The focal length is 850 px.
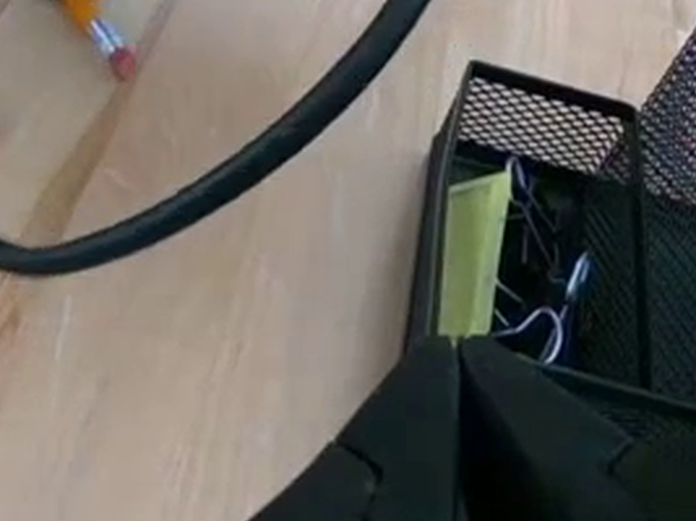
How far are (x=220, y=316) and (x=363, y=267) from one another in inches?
1.69

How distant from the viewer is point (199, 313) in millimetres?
216

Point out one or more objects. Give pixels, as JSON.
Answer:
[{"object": "black cable", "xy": [324, 105]}]

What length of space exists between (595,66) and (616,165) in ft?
0.246

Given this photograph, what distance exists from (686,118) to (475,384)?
6.05 inches

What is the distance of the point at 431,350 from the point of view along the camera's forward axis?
0.099 meters

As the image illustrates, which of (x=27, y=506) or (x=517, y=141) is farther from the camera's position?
(x=517, y=141)

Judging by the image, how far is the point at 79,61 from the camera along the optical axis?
0.253 meters

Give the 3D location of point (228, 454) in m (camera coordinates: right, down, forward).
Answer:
(-0.028, 0.045, 0.198)

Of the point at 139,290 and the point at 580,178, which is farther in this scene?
the point at 580,178

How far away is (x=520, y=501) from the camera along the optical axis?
0.074 meters

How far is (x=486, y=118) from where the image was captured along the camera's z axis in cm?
25.3

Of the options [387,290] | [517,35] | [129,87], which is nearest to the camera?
[387,290]

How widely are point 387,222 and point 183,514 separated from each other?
10.0 cm

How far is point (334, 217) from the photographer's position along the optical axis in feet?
0.795

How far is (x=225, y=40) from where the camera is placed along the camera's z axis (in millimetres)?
272

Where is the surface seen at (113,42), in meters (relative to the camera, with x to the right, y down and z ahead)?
(-0.072, -0.067, 0.260)

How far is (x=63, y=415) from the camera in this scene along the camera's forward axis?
0.637 feet
